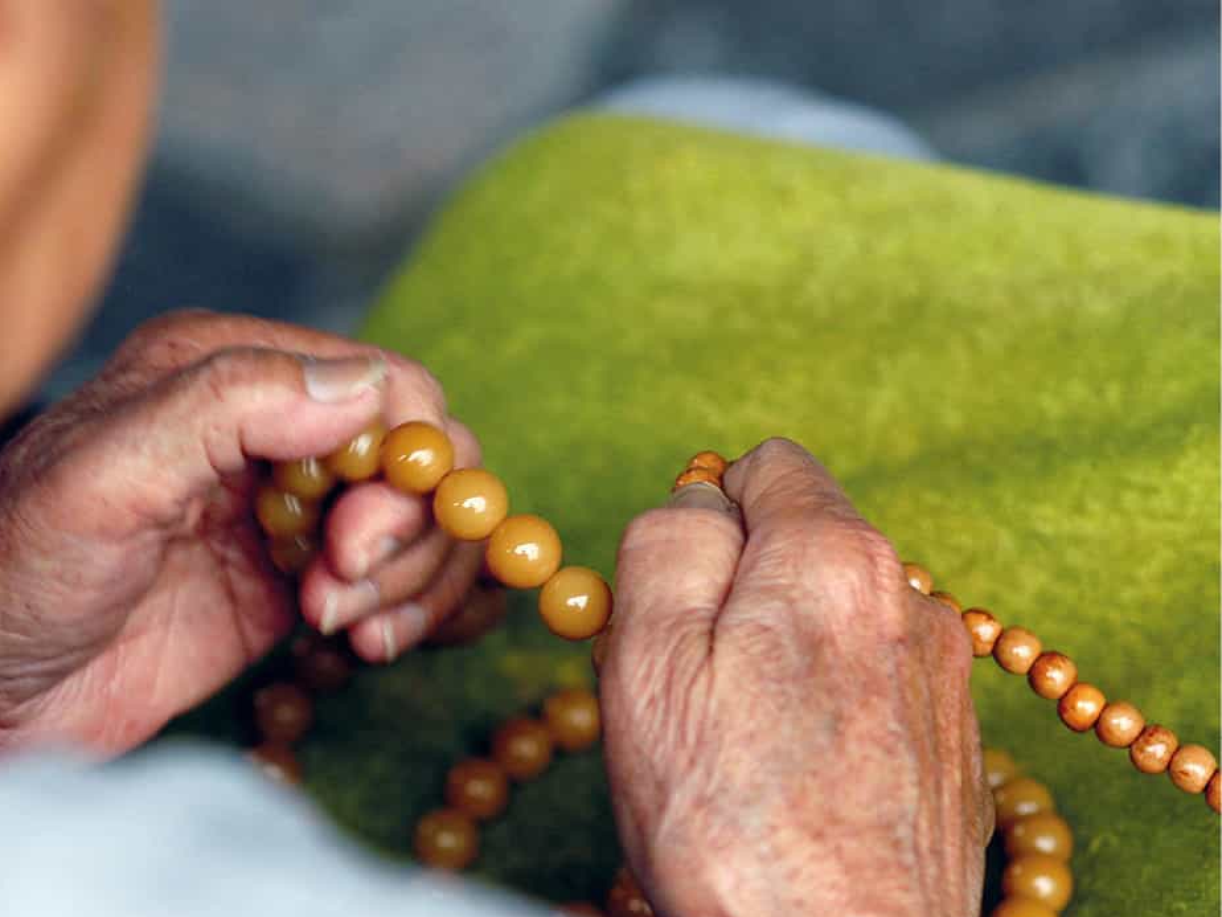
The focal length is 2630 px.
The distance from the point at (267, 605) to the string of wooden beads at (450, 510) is 92 millimeters.
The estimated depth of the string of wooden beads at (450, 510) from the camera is 598 millimeters.
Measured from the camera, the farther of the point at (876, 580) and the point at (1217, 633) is the point at (1217, 633).
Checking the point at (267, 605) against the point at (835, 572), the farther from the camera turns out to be the point at (267, 605).
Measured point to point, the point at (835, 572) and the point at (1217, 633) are 164 millimeters apart.
